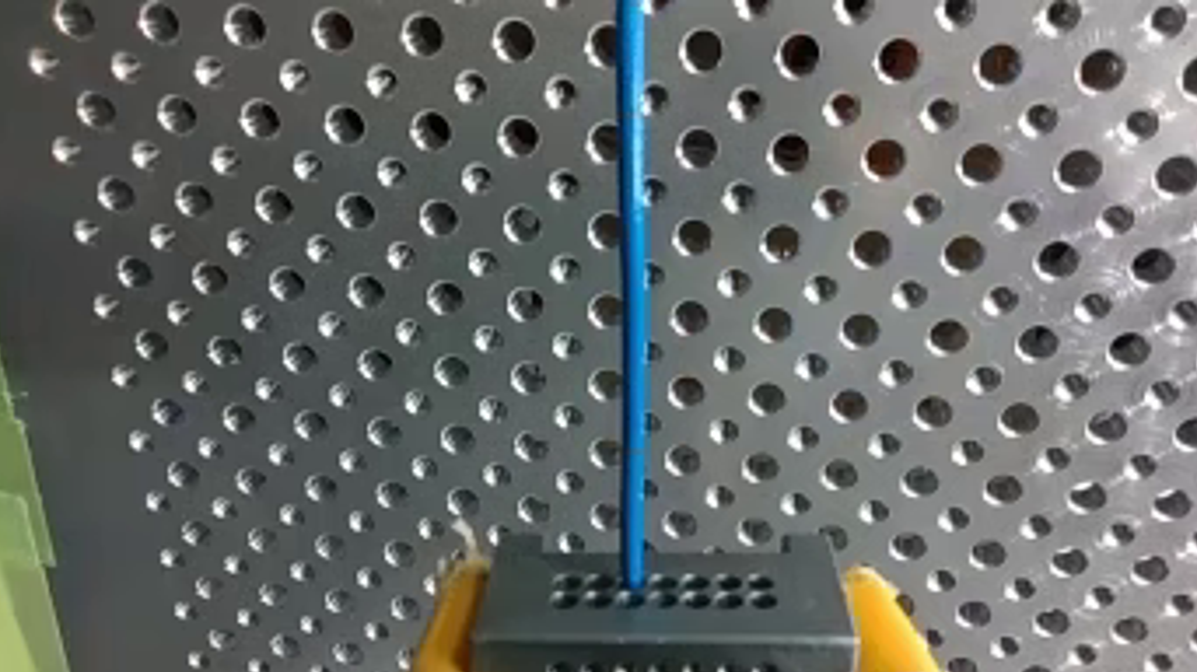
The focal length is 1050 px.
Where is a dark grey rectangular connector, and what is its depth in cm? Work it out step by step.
Position in the image: (733, 635)
Opposite edges: (477, 621), (852, 621)
Span in the image = 852 − 477 = 375 px
Real span ≈ 4.0 cm
Distance from the camera = focal length × real span / span in the image = 1050 × 4.0 / 375 = 11.2 cm
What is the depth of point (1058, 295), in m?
0.238
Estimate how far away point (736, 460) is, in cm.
27.1
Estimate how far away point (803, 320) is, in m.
0.249
